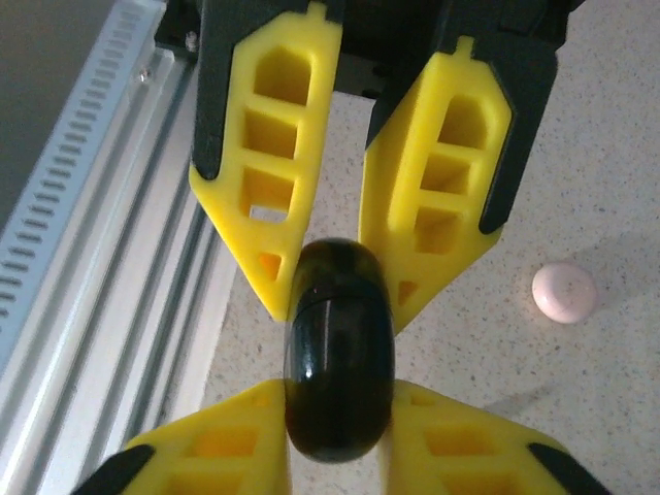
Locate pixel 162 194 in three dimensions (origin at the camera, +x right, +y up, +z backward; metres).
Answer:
(-0.133, 0.045, -0.315)

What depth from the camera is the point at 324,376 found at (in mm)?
74

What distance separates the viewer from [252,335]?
0.288 meters

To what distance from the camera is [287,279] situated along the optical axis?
8.7 cm

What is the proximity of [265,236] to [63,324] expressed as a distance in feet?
0.869

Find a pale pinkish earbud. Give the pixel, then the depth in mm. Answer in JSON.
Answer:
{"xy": [564, 293], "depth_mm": 303}

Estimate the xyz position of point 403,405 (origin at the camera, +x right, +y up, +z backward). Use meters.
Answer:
(0.014, -0.029, -0.076)

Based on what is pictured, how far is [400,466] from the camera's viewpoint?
6.1 centimetres

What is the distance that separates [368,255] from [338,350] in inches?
0.90

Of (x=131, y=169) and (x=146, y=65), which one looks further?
(x=146, y=65)

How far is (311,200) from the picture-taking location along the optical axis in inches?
3.27

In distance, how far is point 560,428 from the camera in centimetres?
29.3

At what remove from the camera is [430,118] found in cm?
8.0

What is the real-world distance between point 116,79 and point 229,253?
0.186m

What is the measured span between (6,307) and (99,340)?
0.225ft

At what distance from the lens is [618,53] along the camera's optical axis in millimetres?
418

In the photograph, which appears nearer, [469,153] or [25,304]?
[469,153]

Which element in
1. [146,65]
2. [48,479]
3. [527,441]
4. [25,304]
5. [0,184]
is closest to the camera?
[527,441]
